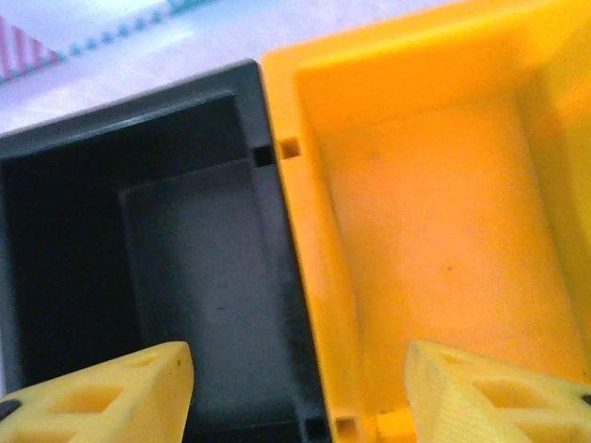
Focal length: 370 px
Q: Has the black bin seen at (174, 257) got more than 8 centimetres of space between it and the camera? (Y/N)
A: Y
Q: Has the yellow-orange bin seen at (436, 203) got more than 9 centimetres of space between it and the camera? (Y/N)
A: Y
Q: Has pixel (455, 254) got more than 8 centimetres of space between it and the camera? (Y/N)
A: Y
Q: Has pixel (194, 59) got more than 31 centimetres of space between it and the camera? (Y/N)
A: N
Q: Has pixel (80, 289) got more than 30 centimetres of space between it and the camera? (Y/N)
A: N
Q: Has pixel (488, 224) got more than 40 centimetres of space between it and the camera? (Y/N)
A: N
